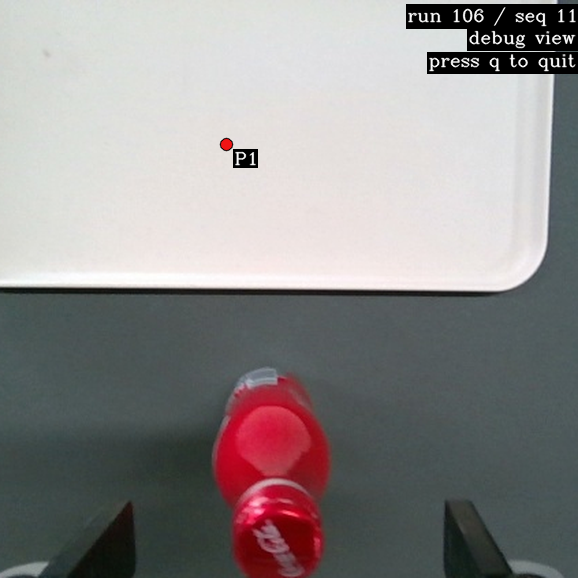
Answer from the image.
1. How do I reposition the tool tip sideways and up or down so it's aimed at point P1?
4.6 cm to the left / 14.3 cm up
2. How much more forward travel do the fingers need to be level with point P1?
18.2 cm
